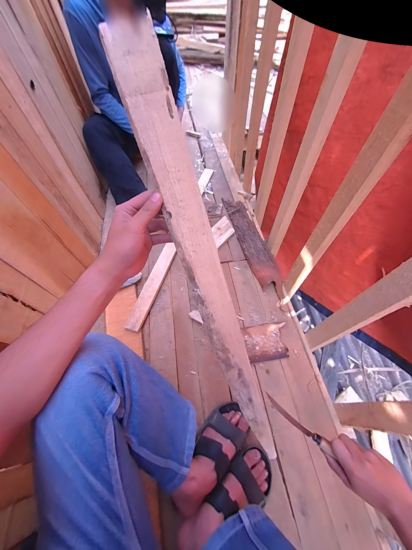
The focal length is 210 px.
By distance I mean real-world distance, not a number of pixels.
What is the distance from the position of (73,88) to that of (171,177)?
1096 millimetres

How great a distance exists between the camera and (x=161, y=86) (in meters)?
0.243

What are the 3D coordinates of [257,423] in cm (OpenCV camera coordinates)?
(12.1, 34.7, 48.7)

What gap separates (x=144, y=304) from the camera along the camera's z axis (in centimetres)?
74.0

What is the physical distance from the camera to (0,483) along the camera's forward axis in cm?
36.1

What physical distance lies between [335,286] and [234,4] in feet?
4.325

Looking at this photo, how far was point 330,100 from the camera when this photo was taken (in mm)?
448

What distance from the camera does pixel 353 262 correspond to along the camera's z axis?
97.7cm

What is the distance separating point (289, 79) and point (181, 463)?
0.982m

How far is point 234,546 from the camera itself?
37.6 cm

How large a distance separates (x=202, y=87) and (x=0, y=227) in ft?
7.289

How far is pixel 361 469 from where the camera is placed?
340mm

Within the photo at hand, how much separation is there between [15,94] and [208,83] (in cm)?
194.8

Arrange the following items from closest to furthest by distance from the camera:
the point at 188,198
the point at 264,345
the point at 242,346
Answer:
the point at 188,198 → the point at 242,346 → the point at 264,345

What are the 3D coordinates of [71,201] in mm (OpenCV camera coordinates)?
(-490, -269, 760)

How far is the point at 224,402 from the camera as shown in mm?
602

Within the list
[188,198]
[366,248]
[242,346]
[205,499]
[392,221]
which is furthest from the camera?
[366,248]

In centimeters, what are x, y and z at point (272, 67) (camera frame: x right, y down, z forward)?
(30.4, -94.7, 94.9)

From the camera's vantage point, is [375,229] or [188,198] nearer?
[188,198]

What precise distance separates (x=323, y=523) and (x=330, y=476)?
0.296ft

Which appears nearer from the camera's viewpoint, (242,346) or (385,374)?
(242,346)

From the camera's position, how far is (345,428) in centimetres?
98.5

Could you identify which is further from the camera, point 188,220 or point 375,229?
point 375,229
